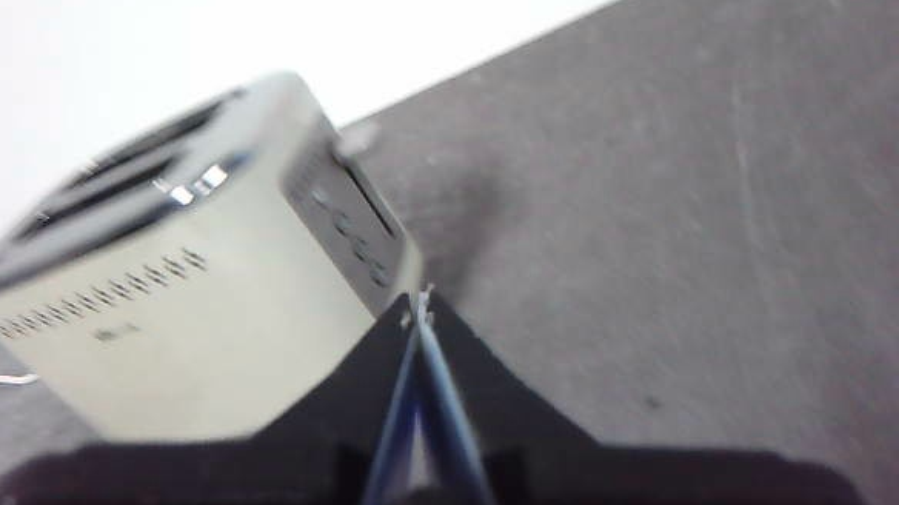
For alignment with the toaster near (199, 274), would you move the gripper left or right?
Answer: For the toaster near (199, 274), it's left.
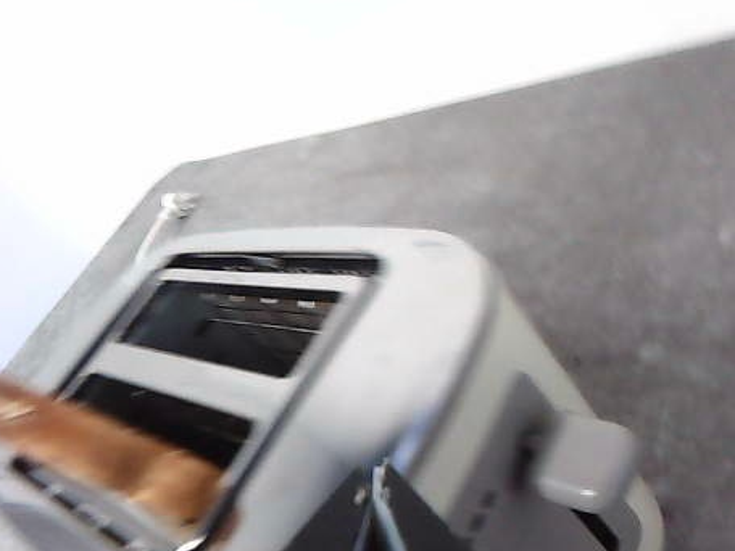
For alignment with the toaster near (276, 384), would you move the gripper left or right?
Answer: For the toaster near (276, 384), it's left.
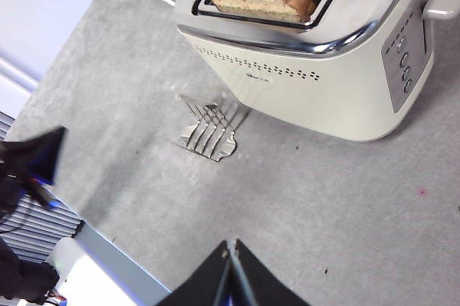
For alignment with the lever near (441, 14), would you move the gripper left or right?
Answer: For the lever near (441, 14), it's right.
